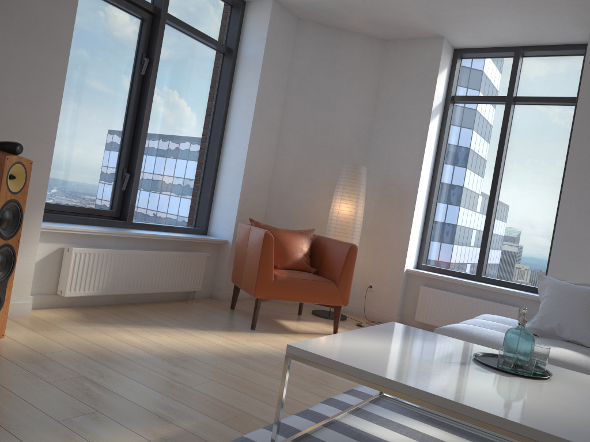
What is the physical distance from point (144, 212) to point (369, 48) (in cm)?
295

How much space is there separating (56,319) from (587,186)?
4.33m

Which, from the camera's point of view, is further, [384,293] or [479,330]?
[384,293]

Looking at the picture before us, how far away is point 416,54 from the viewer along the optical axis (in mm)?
5344

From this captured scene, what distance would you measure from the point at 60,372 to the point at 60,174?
6.28 ft

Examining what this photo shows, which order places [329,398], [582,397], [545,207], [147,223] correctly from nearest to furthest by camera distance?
[582,397]
[329,398]
[147,223]
[545,207]

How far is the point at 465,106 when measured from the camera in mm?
5483

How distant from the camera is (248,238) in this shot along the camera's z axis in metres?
4.37

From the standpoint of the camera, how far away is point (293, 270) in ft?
14.5

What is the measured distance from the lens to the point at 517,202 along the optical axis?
513 cm

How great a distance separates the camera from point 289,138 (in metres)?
5.39

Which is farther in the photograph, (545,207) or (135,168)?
(545,207)

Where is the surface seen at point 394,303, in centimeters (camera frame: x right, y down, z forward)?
(102, 84, 525)

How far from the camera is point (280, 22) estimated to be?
202 inches

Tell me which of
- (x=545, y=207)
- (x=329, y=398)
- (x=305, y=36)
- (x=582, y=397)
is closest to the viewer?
(x=582, y=397)

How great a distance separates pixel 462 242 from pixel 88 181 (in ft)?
12.1

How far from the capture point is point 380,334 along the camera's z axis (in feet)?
8.25

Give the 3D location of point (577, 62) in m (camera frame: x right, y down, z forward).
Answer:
(2.73, -1.53, 4.94)

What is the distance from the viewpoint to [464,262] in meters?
5.36

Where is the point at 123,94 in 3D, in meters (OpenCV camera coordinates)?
(-1.44, -1.06, 4.28)

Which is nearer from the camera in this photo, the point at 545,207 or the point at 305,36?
the point at 545,207

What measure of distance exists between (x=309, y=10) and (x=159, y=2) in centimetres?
152

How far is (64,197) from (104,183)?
0.37 m
